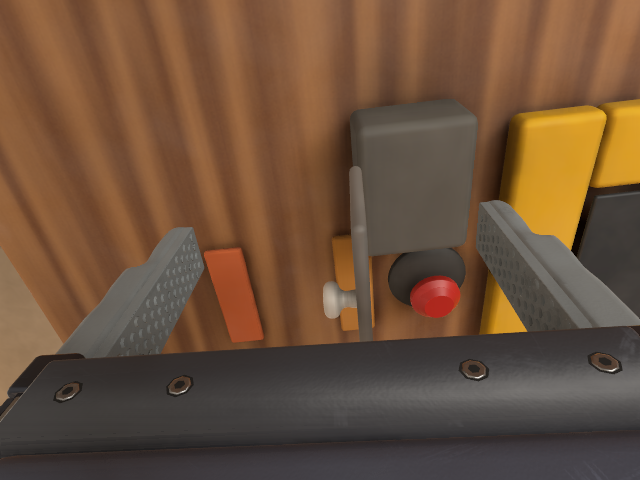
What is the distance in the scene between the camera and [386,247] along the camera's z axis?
0.27 m

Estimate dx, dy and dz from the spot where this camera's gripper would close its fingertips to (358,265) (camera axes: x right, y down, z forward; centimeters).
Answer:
(0.9, 1.1, -0.4)

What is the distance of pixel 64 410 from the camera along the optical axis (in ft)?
0.23

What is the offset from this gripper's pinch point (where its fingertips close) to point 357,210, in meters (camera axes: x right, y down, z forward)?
(0.009, -0.010, -0.003)

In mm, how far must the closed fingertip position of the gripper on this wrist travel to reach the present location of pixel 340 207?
142

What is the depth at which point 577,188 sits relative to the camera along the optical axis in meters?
0.28

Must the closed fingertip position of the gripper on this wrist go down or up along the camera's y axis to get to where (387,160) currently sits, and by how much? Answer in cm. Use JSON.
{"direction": "up", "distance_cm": 4.5}

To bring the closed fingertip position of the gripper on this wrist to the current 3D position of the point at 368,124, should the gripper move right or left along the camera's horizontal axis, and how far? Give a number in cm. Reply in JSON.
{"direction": "right", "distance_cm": 2.2}

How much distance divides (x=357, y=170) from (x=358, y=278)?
0.06m

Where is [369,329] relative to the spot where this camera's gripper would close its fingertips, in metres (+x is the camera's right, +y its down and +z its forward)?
(0.016, 0.040, 0.015)

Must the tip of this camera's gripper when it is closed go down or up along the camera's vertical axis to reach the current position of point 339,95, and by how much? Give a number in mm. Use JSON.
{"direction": "up", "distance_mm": 91}

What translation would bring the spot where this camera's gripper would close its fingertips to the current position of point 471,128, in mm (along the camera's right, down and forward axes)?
(79, -61, 66)

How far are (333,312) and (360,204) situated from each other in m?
0.05

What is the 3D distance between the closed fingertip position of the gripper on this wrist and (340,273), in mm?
169

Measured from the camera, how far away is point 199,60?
0.808 feet

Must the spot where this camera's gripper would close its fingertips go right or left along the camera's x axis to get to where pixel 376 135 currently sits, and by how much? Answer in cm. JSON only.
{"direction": "right", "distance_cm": 2.6}

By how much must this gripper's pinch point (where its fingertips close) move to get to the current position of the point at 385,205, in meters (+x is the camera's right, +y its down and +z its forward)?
(0.035, -0.020, 0.090)

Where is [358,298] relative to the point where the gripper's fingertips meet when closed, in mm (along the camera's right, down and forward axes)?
(10, 26, 6)

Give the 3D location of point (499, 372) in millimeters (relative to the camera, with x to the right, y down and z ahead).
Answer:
(29, 22, 67)
